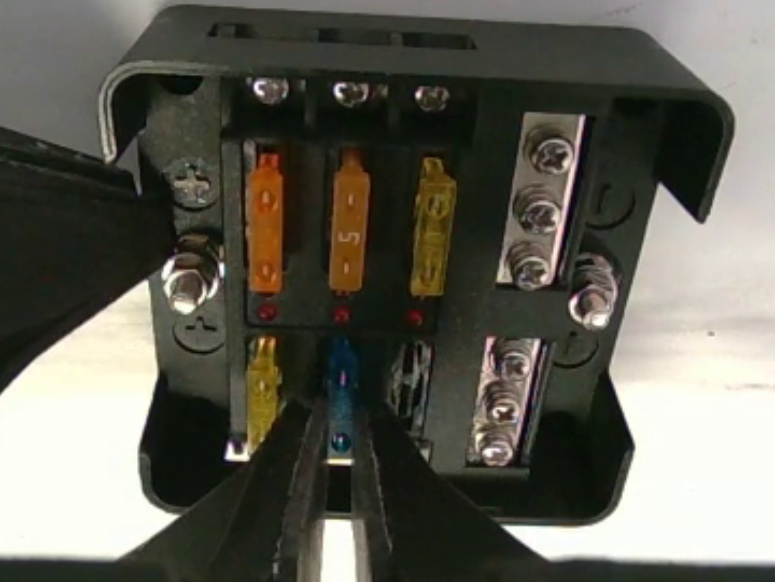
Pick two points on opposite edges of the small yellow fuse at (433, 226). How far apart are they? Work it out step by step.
Actual span ≈ 2.3 cm
Edges: (428, 297), (438, 159)
Apparent span = √((438 − 428)² + (297 − 159)²) = 138 px
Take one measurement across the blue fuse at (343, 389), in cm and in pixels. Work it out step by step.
Actual span ≈ 2.2 cm
Edges: (343, 339), (343, 458)
Apparent span = 458 − 339 = 119 px
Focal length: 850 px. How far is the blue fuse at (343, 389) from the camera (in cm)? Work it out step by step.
Depth = focal length × actual span ÷ apparent span = 850 × 2.2 ÷ 119 = 15.7 cm
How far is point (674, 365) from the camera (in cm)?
18.3
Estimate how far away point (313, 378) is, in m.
0.153
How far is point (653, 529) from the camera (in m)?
0.212
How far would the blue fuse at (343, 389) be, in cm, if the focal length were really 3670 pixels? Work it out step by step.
Depth = focal length × actual span ÷ apparent span = 3670 × 2.2 ÷ 119 = 67.8 cm
